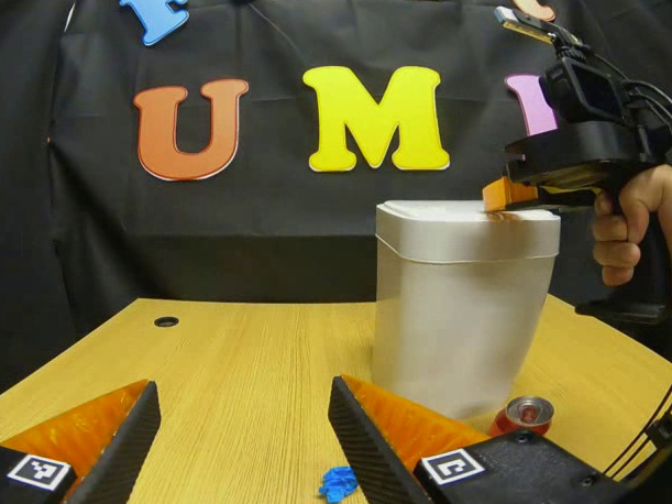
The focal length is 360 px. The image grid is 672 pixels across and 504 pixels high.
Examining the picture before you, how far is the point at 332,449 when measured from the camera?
1.074 ft

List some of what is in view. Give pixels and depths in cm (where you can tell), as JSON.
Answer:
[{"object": "red pop can", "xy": [526, 414]}, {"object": "light wooden desktop", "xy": [230, 408], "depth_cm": 38.6}, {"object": "tall white desktop garbage bin", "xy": [461, 320], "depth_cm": 33.2}]

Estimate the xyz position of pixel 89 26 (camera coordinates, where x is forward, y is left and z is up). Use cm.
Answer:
(59.9, 62.7, 72.8)

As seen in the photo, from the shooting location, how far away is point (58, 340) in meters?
0.693

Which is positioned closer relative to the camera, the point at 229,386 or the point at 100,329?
the point at 229,386

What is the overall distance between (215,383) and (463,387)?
32.6 cm

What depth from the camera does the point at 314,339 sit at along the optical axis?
1.983ft

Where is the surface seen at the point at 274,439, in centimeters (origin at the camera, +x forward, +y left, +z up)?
(33.8, 5.5, -23.8)

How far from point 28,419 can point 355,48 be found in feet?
3.428

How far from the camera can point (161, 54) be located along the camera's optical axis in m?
0.685

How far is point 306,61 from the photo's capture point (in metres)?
0.738

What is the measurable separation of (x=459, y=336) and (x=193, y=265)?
639 mm

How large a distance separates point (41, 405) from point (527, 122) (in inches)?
45.99

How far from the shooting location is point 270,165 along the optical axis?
766mm

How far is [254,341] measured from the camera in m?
0.583

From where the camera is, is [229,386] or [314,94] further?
[314,94]

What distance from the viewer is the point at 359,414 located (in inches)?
4.60

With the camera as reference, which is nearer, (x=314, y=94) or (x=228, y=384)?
(x=228, y=384)
